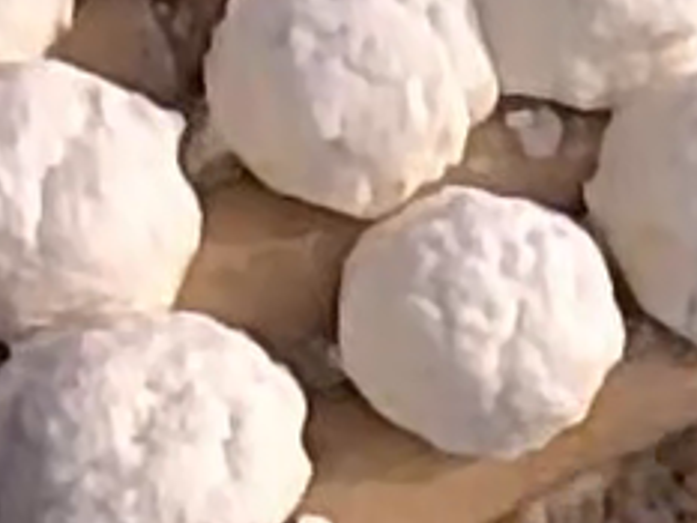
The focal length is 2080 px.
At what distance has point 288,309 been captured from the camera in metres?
0.549

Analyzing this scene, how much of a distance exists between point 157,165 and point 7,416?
79 mm

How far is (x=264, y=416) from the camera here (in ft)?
1.611

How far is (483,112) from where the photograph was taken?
1.855 feet

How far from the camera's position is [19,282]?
508mm

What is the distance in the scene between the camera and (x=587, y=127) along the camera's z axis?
57.8 centimetres

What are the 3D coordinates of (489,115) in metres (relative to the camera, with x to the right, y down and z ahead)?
(0.038, -0.040, 0.571)

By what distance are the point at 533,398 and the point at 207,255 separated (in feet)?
0.312

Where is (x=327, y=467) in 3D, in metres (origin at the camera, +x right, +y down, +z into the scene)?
(-0.005, 0.054, 0.540)

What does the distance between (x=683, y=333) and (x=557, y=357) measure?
61mm

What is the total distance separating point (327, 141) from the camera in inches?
20.97

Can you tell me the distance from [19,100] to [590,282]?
0.497 ft

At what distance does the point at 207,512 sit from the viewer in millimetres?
477

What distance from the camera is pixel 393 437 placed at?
550 millimetres

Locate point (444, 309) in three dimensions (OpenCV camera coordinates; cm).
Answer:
(2.3, 1.2, 50.8)

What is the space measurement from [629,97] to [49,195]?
0.544 feet

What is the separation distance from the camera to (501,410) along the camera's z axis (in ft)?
1.698
